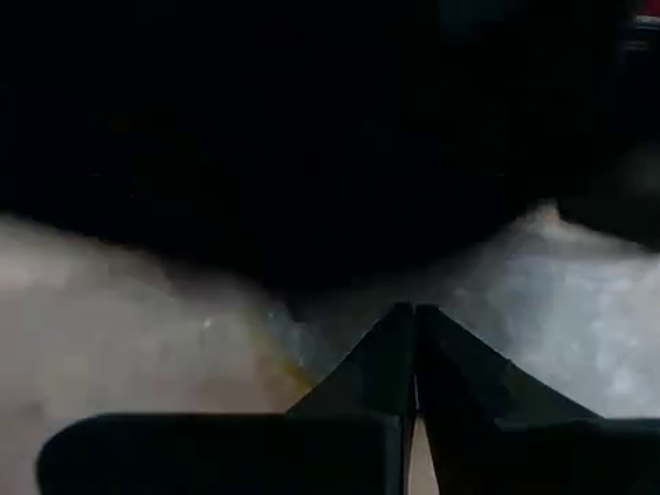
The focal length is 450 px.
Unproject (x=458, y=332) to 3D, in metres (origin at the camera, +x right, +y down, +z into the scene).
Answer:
(0.026, 0.017, 0.088)

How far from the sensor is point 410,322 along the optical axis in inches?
3.74

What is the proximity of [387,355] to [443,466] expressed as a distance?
23 mm

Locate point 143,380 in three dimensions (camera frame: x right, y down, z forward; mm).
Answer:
(-70, 51, 176)

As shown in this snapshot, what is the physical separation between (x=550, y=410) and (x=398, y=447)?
3.1 centimetres

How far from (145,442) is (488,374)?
5.2cm

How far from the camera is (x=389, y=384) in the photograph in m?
0.067

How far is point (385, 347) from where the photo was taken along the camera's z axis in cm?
8.1

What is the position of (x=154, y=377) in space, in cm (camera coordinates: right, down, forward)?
(-6.6, 5.0, 17.6)

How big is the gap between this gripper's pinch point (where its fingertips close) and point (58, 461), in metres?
0.083

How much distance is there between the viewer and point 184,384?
174mm

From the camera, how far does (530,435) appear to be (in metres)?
0.045

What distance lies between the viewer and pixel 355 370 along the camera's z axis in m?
0.072

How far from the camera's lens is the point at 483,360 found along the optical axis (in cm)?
7.3

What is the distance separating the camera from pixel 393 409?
6.0 cm

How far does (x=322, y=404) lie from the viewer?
0.202 ft

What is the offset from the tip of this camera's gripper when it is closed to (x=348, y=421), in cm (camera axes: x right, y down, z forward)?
(-2.0, -0.6, -7.3)

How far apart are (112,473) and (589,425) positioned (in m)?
0.038

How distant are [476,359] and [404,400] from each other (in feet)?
0.059
